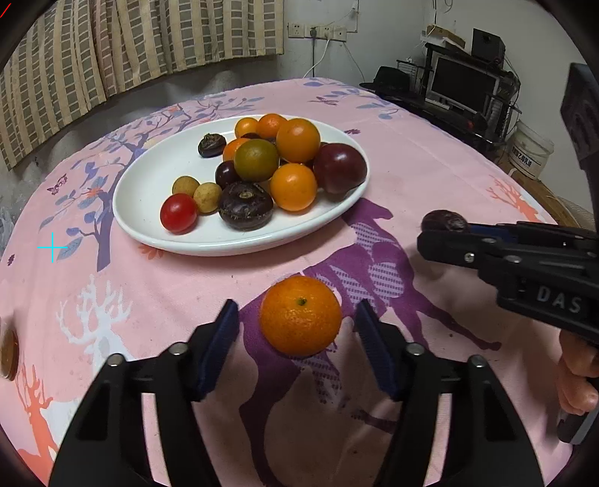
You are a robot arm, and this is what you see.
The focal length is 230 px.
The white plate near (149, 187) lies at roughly 0.21 m from the camera.
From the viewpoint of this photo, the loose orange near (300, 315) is 0.11 m away.
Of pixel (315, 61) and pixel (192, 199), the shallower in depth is pixel (192, 199).
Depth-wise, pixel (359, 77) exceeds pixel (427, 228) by 0.91 m.
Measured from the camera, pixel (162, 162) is 0.24 m away.
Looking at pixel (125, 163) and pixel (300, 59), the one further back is pixel (300, 59).
